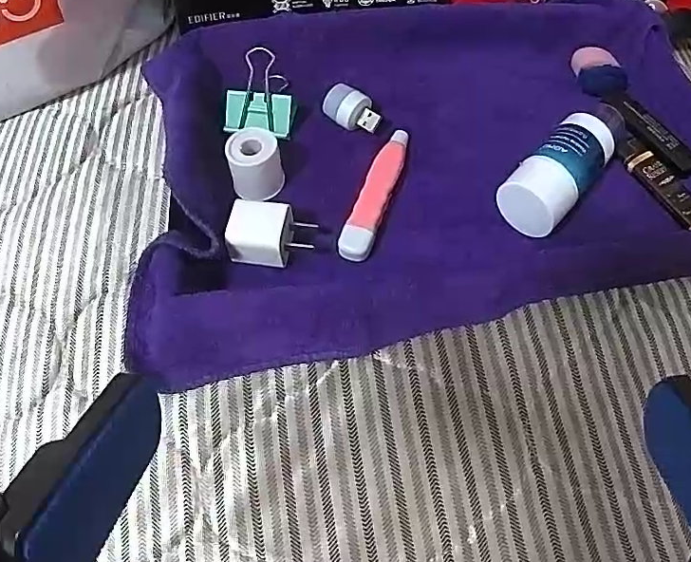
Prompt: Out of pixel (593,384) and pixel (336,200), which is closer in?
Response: Pixel (593,384).

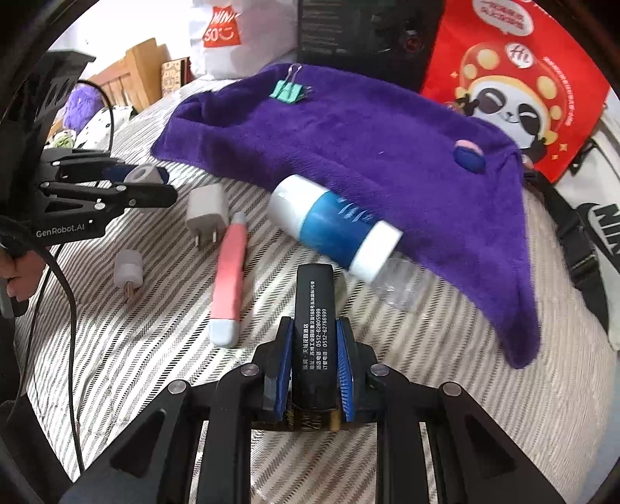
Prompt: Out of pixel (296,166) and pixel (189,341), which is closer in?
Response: Pixel (189,341).

